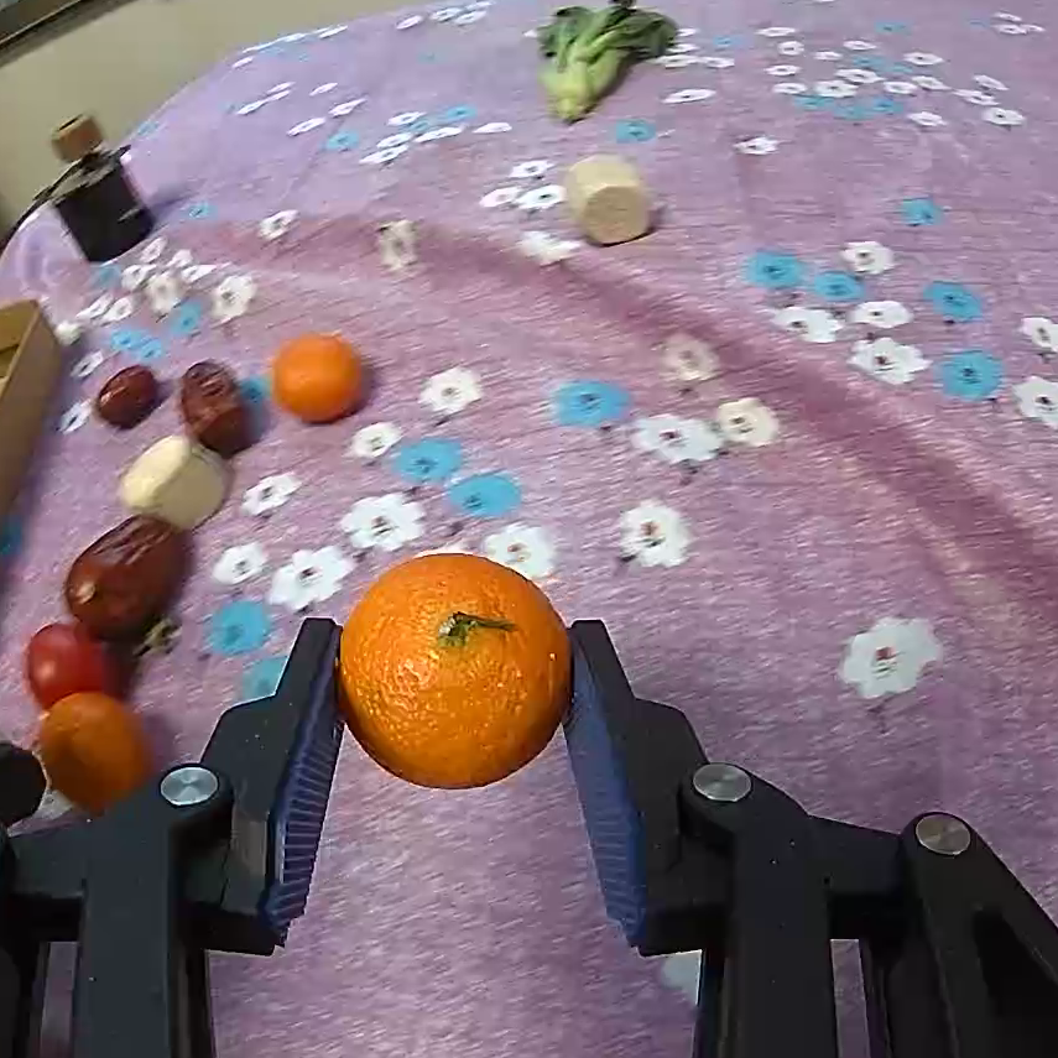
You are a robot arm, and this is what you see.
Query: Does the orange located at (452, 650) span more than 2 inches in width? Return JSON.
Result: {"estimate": false}
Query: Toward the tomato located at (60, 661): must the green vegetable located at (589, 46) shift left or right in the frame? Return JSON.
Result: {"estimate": "left"}
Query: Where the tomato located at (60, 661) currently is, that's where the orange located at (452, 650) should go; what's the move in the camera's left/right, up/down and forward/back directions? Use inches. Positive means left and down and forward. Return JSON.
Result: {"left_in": 4.6, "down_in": 1.4, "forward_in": 3.9}
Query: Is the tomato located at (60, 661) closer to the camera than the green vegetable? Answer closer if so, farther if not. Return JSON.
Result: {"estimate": "closer"}
